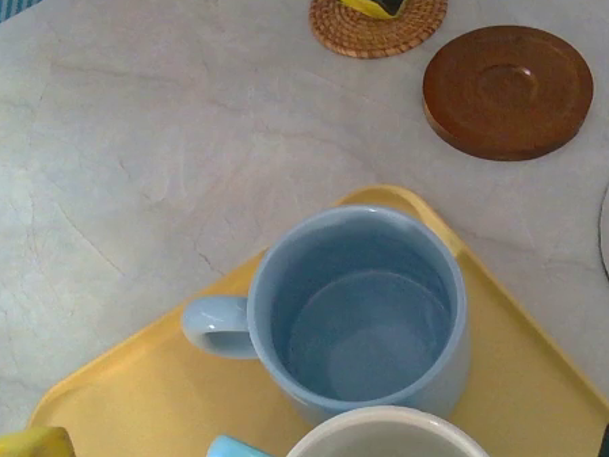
Compared with panning right, does panning the camera left carry more or less chance of the round wooden coaster at (507, 88) blocking the middle of the view?
Answer:
less
Would the yellow tray at (143, 410) be on the left or right hand side of a person facing the camera head-on?
Answer:
right
